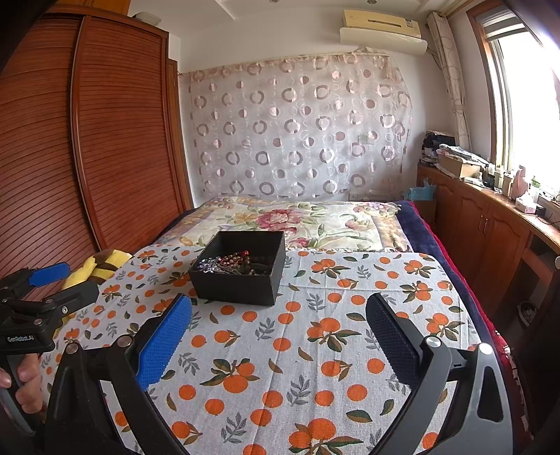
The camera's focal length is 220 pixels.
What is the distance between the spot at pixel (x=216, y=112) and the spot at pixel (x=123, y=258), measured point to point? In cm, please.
Just about 190.1 cm.
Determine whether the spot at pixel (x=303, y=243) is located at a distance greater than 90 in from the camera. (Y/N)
N
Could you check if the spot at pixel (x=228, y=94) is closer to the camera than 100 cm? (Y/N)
N
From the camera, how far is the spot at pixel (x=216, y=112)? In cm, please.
Maybe 191.1 cm.
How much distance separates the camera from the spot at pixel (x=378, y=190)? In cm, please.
About 197.9 cm from the camera.
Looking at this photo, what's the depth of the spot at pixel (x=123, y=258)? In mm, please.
Maybe 584 mm.
